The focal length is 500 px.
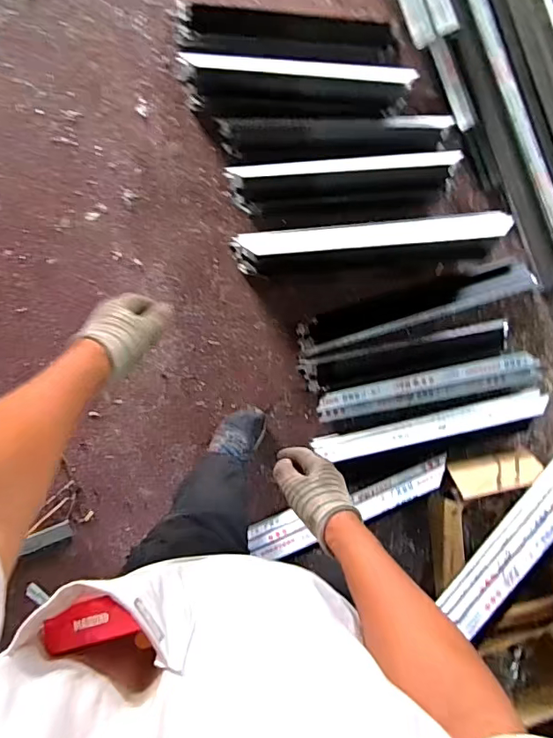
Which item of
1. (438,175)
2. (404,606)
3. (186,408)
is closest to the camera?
(404,606)

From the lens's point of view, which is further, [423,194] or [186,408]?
[186,408]

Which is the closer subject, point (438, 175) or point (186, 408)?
point (438, 175)

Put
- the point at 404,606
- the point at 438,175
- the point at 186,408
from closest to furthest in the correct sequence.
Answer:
1. the point at 404,606
2. the point at 438,175
3. the point at 186,408

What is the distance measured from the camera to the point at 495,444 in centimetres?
136.6

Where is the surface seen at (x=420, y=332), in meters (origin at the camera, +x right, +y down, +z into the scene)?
(0.409, -0.104, 1.406)

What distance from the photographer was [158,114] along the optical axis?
1304 mm

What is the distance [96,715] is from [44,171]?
1367 mm

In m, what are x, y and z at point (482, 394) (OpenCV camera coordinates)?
(0.575, 0.070, 1.378)

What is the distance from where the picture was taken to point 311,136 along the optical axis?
1.305 meters

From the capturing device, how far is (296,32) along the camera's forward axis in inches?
51.99

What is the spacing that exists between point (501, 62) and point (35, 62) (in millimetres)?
1197

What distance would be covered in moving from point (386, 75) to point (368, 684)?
51.28 inches

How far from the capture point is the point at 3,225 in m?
1.321

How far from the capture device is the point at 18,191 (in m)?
1.304

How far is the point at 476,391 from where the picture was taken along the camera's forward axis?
1.359m

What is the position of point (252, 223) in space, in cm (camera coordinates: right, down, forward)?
(-6.5, -38.9, 132.1)

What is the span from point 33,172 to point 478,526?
1575mm

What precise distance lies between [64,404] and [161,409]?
3.086ft

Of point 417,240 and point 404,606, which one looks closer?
point 404,606

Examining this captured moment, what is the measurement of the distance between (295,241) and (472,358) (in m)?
0.607

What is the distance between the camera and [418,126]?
1256 mm

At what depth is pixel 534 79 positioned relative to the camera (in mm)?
1279
